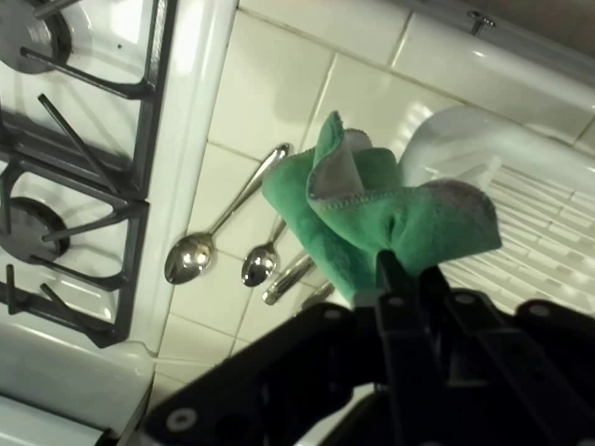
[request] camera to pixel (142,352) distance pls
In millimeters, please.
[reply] 583 millimetres
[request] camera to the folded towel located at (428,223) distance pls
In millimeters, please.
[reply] 165 millimetres
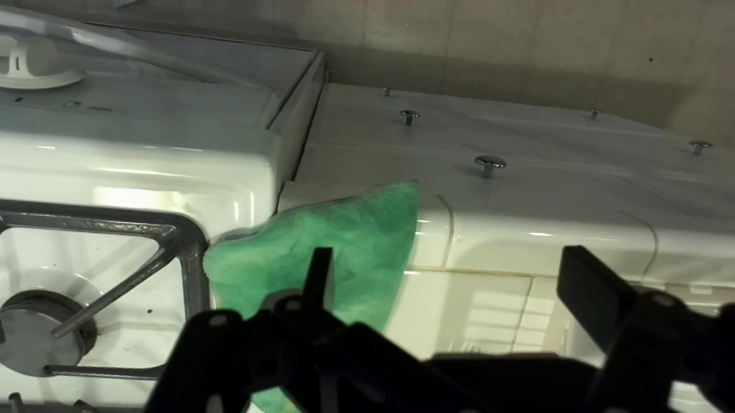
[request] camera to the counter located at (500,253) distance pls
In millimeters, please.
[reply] 308 millimetres
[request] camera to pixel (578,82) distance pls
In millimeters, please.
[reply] 1199 millimetres
